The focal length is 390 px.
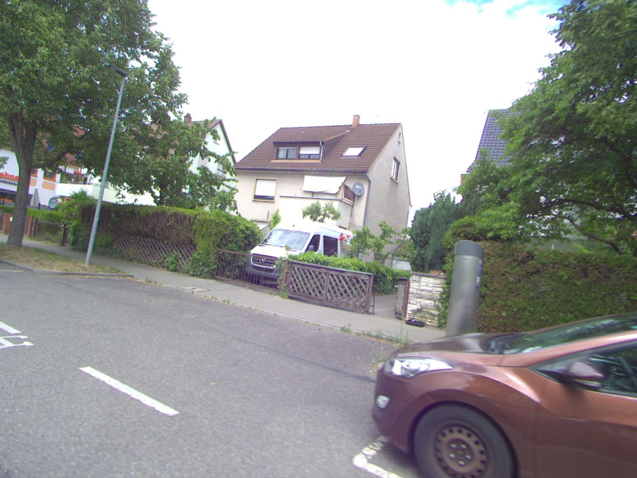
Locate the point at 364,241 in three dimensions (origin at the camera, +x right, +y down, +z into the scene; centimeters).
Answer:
(193, 9, 1659)

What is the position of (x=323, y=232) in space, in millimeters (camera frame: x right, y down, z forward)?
(206, -234, 15126)

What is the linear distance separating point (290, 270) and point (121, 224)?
854 cm

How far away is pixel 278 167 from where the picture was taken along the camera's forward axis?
27.5 metres

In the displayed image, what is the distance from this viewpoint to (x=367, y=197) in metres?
24.7

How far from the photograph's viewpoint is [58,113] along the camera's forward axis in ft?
42.2

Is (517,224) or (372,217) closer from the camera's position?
(517,224)

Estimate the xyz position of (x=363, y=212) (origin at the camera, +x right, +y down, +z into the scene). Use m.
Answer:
(2.77, -1.57, 24.48)

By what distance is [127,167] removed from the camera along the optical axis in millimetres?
14280

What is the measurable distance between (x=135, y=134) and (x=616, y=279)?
15.4 m

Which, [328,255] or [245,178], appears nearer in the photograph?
[328,255]

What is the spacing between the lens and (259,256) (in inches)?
483

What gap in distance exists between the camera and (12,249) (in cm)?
1289

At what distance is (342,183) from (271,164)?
5953 millimetres

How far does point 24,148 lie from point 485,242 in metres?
14.6

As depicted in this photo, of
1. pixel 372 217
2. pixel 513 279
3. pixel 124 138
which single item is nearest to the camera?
pixel 513 279

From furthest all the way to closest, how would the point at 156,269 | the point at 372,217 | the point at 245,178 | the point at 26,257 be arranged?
the point at 245,178 > the point at 372,217 > the point at 156,269 > the point at 26,257

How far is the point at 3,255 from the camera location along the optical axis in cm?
1164

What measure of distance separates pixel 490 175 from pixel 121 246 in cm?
1384

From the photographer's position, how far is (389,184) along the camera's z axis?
92.4 feet

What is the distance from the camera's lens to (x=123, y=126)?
13.2 meters

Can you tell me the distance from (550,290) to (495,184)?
327cm

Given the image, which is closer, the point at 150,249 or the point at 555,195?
the point at 555,195
